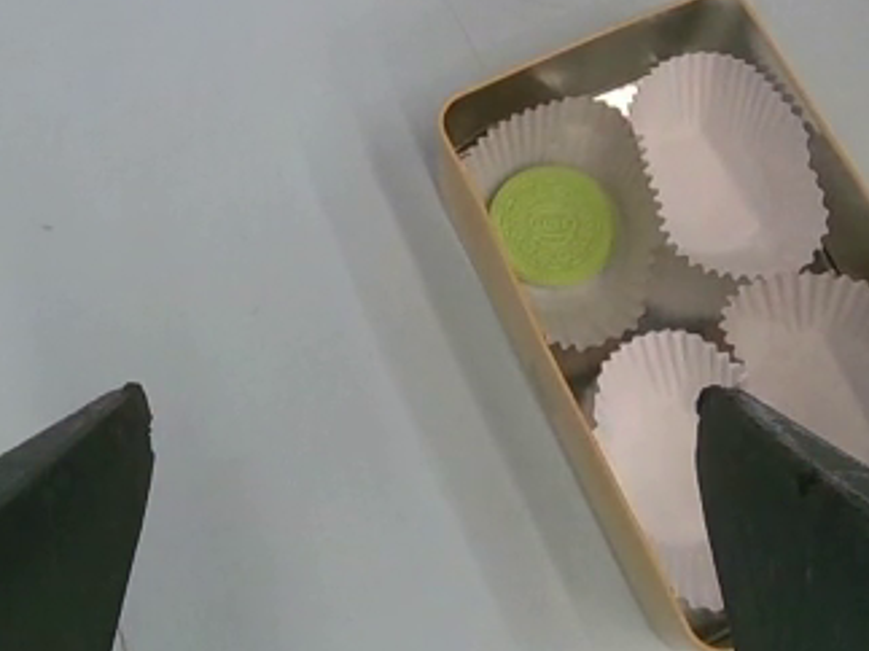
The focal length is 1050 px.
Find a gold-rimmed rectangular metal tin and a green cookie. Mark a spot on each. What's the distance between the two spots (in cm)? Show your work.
Gold-rimmed rectangular metal tin: at (706, 22), depth ≈ 36.2 cm
Green cookie: at (550, 211), depth ≈ 36.8 cm
Difference across the image ≈ 8.4 cm
Depth difference = 36.8 - 36.2 = 0.6 cm
Distance = sqrt(difference across the image^2 + depth difference^2) = sqrt(8.4^2 + 0.6^2) = 8.4 cm
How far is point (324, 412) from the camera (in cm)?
36.2
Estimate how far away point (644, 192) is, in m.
0.358
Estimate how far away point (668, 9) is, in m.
0.356
